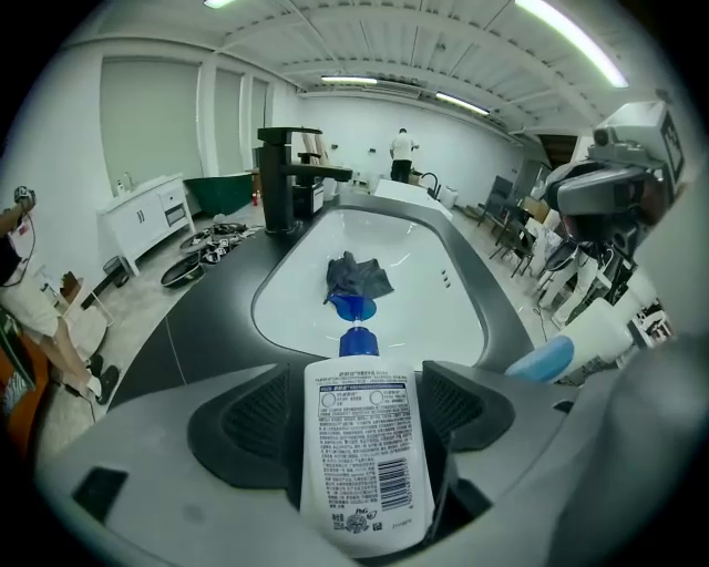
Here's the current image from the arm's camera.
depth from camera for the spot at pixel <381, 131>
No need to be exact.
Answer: 11 feet
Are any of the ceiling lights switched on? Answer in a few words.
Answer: Yes, several are on.
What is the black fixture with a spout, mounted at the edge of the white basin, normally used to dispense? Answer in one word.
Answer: Water
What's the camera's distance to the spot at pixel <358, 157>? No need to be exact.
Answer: 13 feet
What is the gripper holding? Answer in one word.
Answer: Bottle
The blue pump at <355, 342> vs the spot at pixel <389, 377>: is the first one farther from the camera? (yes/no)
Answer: yes
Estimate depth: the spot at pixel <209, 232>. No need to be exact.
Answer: 5 feet
